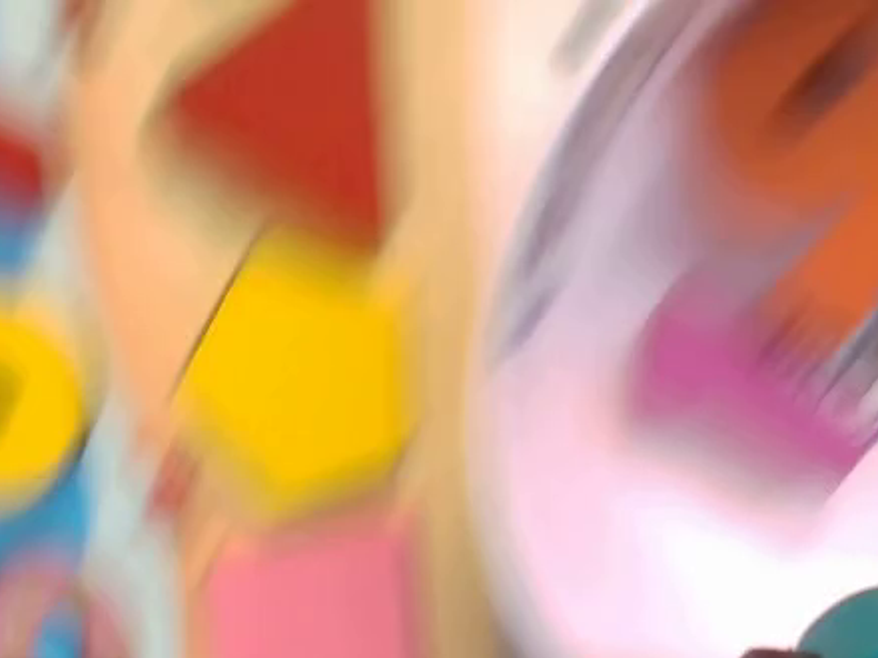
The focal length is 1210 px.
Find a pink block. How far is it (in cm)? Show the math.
Position in the image: (312, 623)
Endpoints: (212, 646), (418, 618)
Apparent span = √((418 - 212)² + (646 - 618)²) = 208 px
Actual span ≈ 3.7 cm
Distance = focal length · actual span / apparent span = 1210 · 3.7 / 208 = 21.5 cm
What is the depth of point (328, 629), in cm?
21.0
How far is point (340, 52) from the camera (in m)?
0.178
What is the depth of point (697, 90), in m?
0.175
